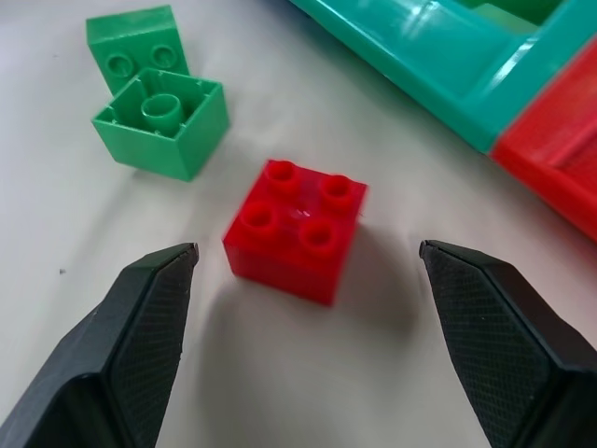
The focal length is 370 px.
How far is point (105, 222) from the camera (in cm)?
12.5
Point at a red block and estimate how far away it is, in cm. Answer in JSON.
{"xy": [296, 229], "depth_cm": 9.6}
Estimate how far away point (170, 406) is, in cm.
8.9
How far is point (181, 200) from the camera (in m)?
0.129
